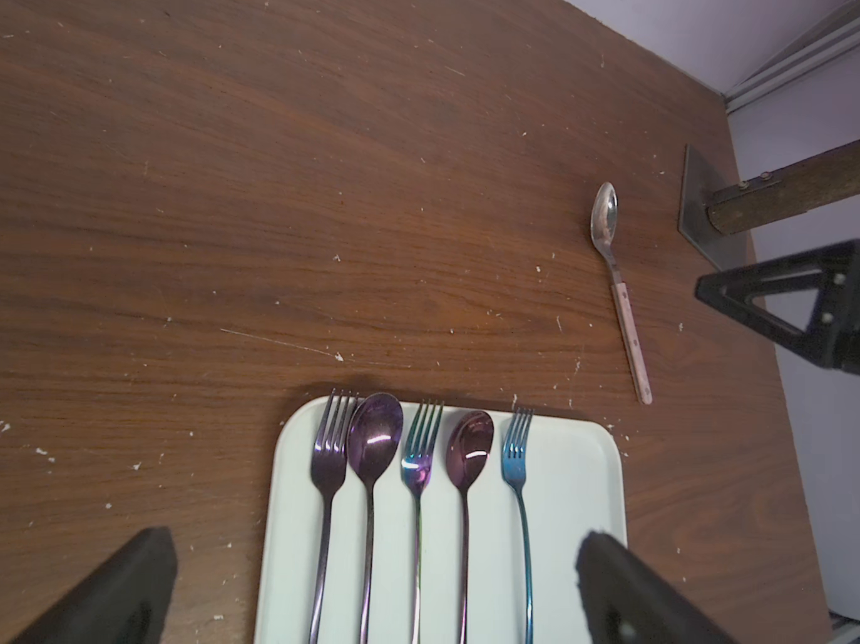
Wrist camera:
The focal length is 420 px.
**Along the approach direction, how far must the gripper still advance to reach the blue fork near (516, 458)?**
18.8 cm.

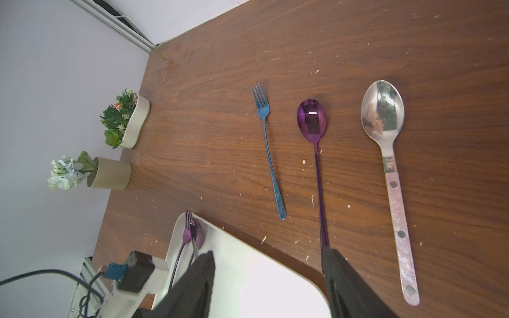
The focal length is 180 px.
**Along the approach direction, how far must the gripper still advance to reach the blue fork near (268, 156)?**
18.9 cm.

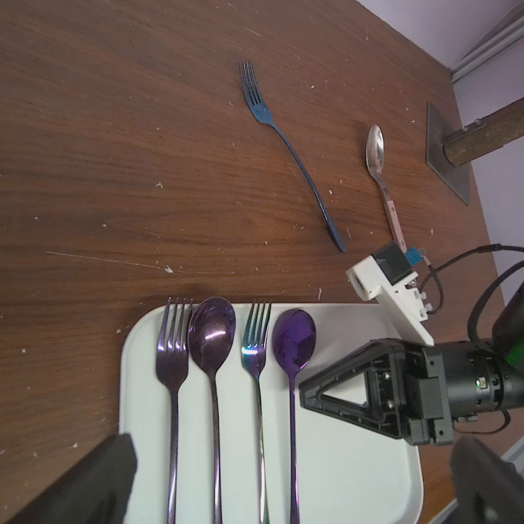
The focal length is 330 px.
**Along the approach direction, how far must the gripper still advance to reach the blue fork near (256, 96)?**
36.5 cm.

